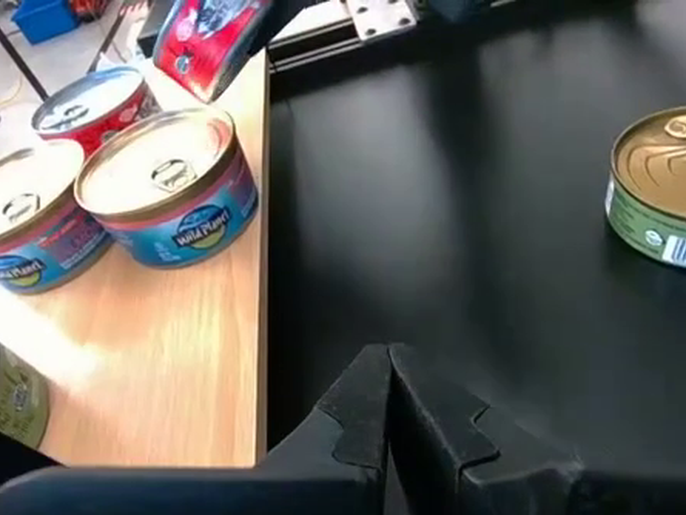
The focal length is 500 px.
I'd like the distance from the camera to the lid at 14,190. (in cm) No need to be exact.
26 cm
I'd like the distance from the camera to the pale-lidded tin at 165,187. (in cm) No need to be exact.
22 cm
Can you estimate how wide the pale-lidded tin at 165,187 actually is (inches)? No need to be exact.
3 in
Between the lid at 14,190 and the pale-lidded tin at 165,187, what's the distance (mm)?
100 mm
